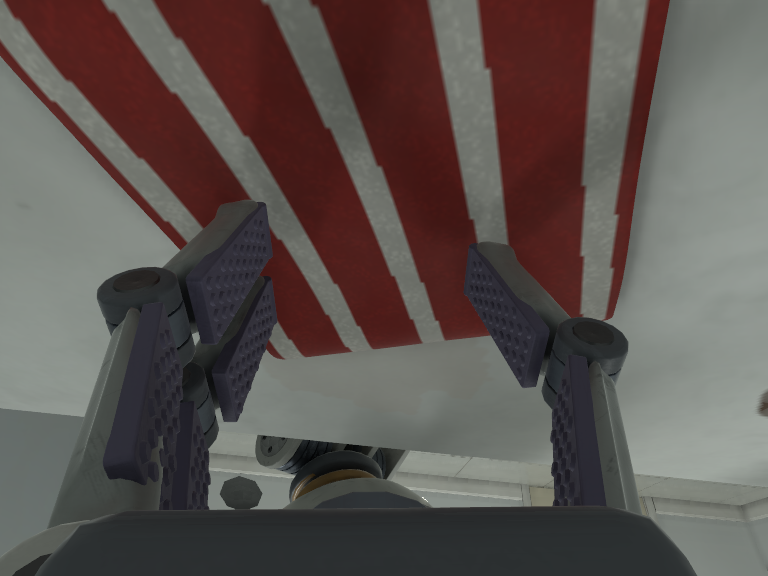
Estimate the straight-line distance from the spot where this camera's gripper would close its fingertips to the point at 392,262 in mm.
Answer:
31

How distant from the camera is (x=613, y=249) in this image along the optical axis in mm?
148

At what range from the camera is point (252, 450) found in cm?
267.6

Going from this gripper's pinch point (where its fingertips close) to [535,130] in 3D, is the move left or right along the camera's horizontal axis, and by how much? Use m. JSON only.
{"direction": "right", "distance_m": 0.043}

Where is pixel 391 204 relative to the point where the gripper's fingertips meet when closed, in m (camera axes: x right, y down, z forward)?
(0.005, -0.027, 0.008)

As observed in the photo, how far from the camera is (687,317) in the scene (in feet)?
0.612

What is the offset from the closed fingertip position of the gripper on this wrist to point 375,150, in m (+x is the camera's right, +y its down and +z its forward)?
(0.001, -0.039, -0.007)

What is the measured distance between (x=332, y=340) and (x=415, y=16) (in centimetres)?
13.4

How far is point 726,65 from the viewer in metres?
0.108

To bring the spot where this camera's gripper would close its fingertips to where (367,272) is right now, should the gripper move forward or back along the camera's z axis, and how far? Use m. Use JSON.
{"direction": "forward", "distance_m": 0.034}

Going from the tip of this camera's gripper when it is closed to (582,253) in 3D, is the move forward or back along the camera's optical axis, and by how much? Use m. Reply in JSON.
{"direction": "forward", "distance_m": 0.018}

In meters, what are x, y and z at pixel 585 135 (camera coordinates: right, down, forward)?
(0.053, -0.040, 0.116)

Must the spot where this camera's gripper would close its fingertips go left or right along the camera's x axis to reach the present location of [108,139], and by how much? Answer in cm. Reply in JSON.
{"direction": "left", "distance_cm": 7.5}

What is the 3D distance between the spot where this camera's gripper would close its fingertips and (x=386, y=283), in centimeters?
3.7

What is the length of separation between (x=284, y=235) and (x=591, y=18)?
0.351ft

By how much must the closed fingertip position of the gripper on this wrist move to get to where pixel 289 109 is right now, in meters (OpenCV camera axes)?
(-0.022, -0.047, -0.016)

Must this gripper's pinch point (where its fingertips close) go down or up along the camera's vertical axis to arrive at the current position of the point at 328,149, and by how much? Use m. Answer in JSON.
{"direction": "up", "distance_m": 0.040}

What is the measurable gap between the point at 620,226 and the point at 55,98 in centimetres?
16.5

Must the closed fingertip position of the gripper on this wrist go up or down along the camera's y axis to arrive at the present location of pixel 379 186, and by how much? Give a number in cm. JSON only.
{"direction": "up", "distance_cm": 3.1}

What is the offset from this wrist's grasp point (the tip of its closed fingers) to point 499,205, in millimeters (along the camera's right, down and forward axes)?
(39, -26, 5)
